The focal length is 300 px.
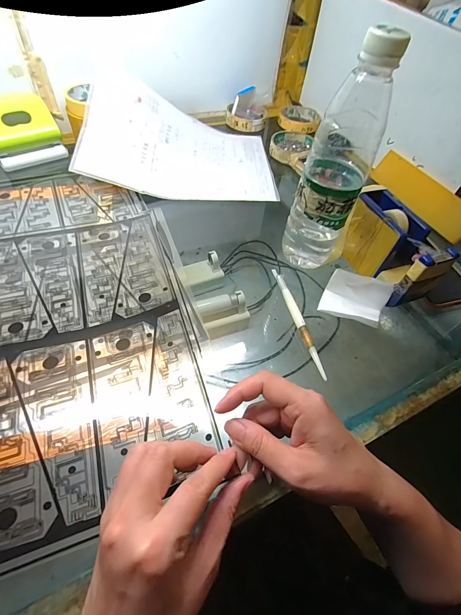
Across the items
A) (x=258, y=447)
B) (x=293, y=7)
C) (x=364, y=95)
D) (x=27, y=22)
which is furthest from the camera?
(x=293, y=7)

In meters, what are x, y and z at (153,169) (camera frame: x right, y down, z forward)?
(-0.119, -0.214, 0.474)

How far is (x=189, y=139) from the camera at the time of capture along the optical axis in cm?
54.2

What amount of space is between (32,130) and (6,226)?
0.598ft

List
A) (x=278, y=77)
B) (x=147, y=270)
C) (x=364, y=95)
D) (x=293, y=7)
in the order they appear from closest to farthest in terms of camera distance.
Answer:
(x=364, y=95) < (x=147, y=270) < (x=293, y=7) < (x=278, y=77)

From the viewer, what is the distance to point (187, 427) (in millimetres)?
253

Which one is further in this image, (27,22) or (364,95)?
(27,22)

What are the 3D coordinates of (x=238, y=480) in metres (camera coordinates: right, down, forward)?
(0.005, 0.124, 0.219)

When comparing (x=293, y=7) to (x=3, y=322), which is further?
(x=293, y=7)

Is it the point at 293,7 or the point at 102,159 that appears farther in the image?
the point at 293,7

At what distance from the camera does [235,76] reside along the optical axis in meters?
0.602

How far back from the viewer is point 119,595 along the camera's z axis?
160mm

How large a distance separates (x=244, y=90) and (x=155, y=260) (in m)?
0.457

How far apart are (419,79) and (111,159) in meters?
0.470

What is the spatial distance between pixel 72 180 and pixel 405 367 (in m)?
0.618

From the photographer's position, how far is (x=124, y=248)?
0.385 m

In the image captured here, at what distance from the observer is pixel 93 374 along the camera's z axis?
284 millimetres

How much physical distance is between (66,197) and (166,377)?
1.066 feet

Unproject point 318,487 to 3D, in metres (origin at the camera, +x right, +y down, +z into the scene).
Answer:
(0.058, 0.118, 0.200)

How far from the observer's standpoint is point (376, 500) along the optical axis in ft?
0.685

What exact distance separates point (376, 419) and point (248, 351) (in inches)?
10.13

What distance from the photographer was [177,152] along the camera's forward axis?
0.515 meters

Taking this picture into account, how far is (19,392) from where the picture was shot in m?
0.269
